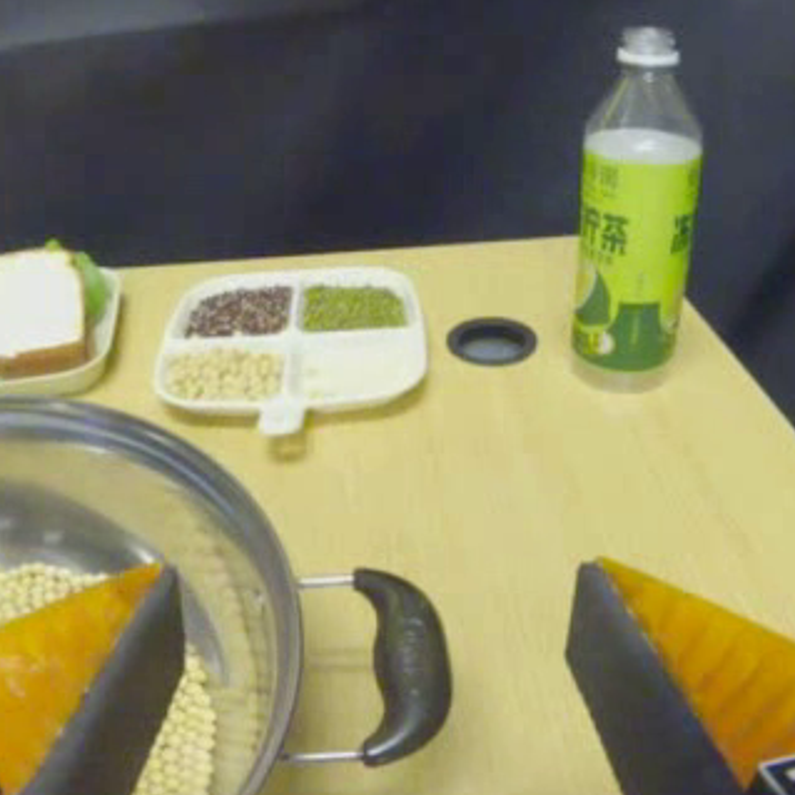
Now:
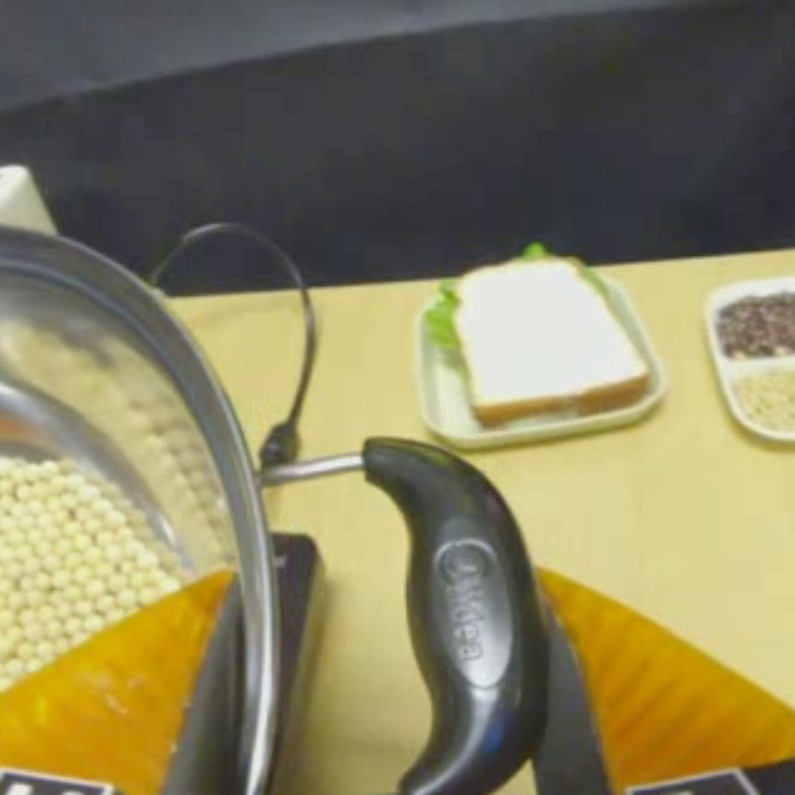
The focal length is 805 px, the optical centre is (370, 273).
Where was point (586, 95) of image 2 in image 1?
[142, 110]
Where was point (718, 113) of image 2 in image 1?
[274, 126]
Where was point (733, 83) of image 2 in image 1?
[288, 96]
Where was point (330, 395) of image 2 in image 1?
out of view
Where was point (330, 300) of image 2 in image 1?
out of view
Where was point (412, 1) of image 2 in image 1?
out of view
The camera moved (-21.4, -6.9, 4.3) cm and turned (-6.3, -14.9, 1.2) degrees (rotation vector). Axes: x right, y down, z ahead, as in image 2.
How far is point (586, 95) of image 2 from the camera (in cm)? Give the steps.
Match in image 1: (142, 110)
Lens distortion: too large to triangulate
Depth by eye ≈ 66.0 cm
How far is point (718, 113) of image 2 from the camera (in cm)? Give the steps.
Match in image 1: (274, 126)
Lens distortion: too large to triangulate
Depth by eye ≈ 64.8 cm
